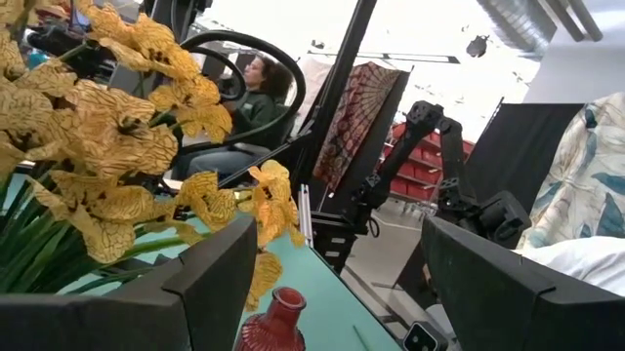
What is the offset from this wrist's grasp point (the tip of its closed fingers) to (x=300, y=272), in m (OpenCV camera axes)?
(-0.036, 0.155, 0.471)

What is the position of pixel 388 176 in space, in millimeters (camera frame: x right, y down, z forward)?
(217, -3, 932)

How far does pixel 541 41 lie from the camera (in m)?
3.283

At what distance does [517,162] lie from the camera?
2110mm

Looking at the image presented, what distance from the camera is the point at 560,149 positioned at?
72.86 inches

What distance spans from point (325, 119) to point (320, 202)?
2437 millimetres

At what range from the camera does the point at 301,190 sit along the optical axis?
2.588 ft

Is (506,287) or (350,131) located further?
(350,131)

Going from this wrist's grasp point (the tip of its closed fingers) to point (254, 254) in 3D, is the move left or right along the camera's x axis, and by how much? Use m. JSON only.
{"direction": "left", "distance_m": 0.029}

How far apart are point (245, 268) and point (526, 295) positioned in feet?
0.225

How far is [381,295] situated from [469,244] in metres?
2.667

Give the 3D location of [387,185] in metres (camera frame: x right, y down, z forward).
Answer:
(0.216, 0.023, 0.942)

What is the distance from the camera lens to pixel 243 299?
91mm

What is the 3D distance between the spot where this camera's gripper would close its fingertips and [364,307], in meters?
0.490

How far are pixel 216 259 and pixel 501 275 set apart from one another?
6.3 centimetres

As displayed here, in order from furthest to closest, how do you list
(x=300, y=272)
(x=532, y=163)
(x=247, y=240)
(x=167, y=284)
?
(x=532, y=163)
(x=300, y=272)
(x=247, y=240)
(x=167, y=284)

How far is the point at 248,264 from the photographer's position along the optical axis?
9.3 cm

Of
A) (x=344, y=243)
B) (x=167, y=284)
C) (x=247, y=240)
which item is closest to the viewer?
(x=167, y=284)

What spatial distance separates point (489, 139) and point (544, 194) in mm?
673

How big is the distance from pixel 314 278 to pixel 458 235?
0.523 metres

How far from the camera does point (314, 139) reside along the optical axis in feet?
2.508

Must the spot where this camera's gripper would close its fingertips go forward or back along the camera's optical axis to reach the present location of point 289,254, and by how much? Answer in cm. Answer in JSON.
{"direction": "forward", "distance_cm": 52.6}

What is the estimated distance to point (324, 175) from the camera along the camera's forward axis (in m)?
3.208

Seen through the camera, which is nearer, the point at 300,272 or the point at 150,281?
the point at 150,281

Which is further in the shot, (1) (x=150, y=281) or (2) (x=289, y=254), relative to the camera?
(2) (x=289, y=254)

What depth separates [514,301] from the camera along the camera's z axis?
0.214ft

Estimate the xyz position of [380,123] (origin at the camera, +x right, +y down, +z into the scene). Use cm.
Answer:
(59.3, -49.2, 284.8)
